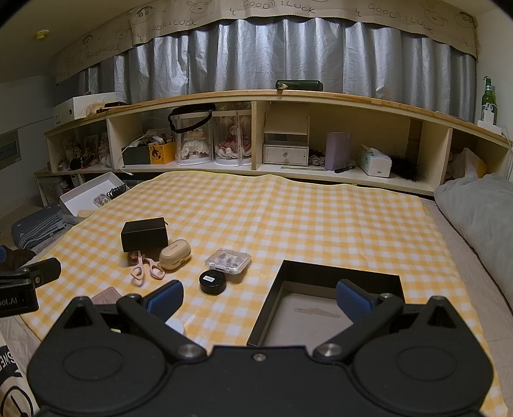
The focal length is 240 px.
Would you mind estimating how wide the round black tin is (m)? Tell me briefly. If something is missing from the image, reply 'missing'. 0.047m or so.
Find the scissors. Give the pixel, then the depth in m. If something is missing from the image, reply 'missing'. 141,262, 0.433m
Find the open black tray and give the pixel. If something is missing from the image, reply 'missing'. 339,272
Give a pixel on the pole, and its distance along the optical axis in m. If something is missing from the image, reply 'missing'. missing
